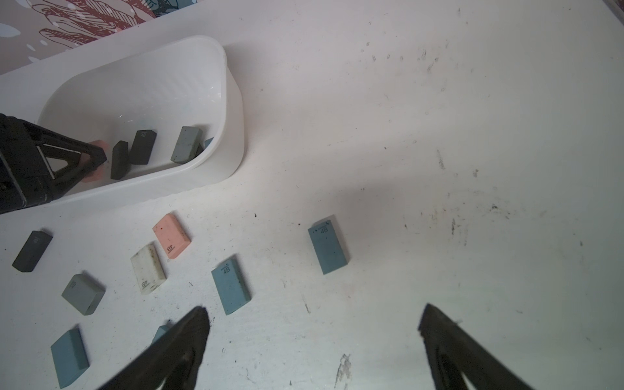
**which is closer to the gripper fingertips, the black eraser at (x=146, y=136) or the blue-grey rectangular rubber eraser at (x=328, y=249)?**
blue-grey rectangular rubber eraser

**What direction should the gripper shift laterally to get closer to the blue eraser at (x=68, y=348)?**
left

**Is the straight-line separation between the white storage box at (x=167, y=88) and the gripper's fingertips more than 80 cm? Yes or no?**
No.

